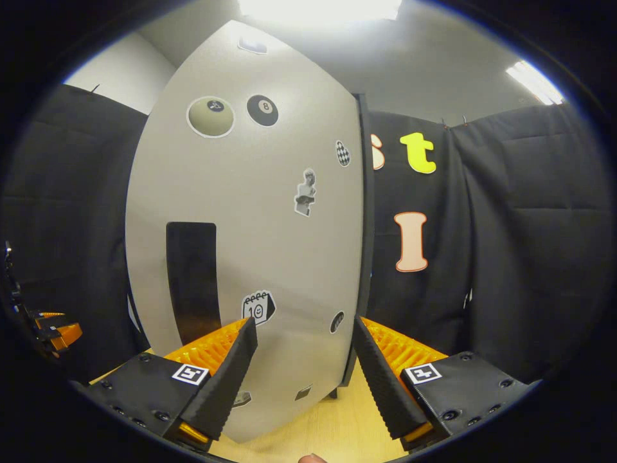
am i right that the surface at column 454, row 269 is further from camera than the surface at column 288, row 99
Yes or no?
Yes.
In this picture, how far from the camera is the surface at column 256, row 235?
17.8cm.
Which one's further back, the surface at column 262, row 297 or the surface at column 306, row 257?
The surface at column 306, row 257.
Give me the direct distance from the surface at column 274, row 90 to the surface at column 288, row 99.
2.4cm.
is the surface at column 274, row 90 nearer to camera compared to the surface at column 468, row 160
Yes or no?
Yes.
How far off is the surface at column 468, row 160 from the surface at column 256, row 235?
120.4cm.
